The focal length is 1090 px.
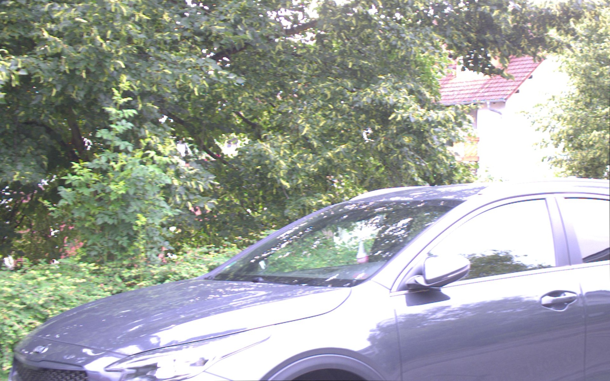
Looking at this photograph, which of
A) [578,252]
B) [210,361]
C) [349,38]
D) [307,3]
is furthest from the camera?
[307,3]

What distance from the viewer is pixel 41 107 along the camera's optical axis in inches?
343

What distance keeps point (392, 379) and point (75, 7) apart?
5.48 meters

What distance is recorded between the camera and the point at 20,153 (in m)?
8.75

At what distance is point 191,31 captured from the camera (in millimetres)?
9251

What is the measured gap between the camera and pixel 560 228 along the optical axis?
5.35 m

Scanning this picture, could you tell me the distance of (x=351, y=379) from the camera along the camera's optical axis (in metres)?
4.36

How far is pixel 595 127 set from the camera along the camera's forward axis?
18.7 meters

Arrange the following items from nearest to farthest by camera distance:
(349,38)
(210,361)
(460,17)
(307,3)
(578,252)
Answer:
(210,361) → (578,252) → (349,38) → (460,17) → (307,3)

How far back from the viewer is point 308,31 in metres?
11.1

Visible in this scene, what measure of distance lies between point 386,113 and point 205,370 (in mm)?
5773

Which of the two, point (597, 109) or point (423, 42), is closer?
point (423, 42)

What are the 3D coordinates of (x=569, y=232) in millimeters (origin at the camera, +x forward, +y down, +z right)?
(5354, 222, 1311)

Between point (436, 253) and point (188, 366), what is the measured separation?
1293mm

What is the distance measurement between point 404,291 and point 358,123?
5140 mm

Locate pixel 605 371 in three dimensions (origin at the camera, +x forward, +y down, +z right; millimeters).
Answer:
(5170, 872, 1437)

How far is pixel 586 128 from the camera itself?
20337mm

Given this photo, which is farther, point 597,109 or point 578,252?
point 597,109

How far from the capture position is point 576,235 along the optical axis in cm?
536

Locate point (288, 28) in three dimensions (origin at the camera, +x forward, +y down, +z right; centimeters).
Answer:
(999, -144, -13)

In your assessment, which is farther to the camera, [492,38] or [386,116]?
[492,38]

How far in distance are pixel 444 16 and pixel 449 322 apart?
6.06m

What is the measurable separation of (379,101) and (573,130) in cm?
1015
